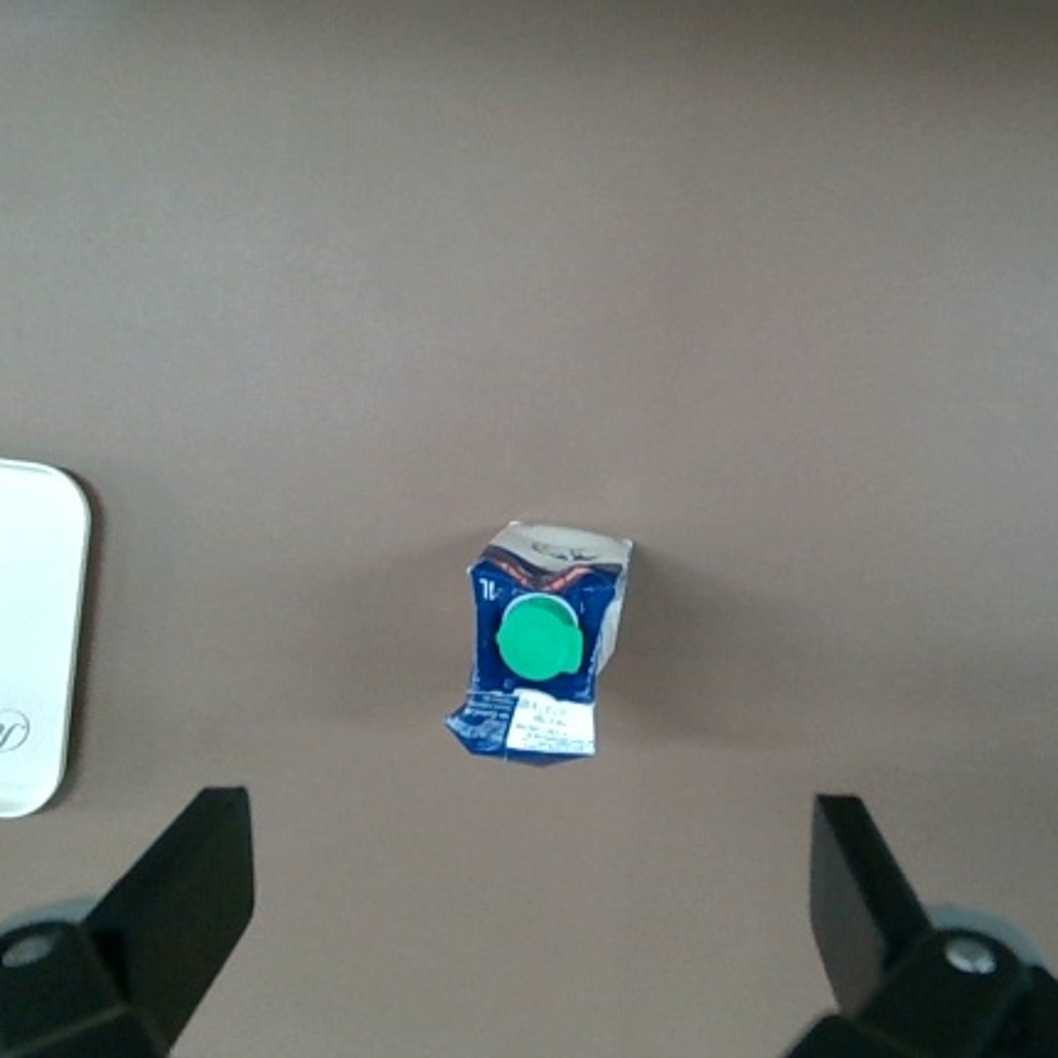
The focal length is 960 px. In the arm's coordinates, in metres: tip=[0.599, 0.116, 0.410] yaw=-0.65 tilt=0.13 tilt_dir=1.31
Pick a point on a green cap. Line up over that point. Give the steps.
Green cap: at (540, 633)
Spot straight below the gripper: (600, 616)
Error right in the picture: about -0.024 m
Error up in the picture: about -0.005 m
Picture right, in the arm's axes = (cos(yaw), sin(yaw)) = (cos(-0.65), sin(-0.65)) = (0.796, -0.605)
Picture up, in the arm's axes = (-sin(yaw), cos(yaw)) = (0.605, 0.796)
Move = error right * picture right + error up * picture up = -0.024 * (0.796, -0.605) + (-0.005) * (0.605, 0.796) = (-0.022, 0.011) m
Target = tip + move = (0.599, 0.116) + (-0.022, 0.011) = (0.577, 0.127) m
Distance to move = sqrt((-0.022)^2 + 0.011^2) = 0.025 m
Lined up before the move (within 0.02 m)? 0.025 >= 0.02, so no
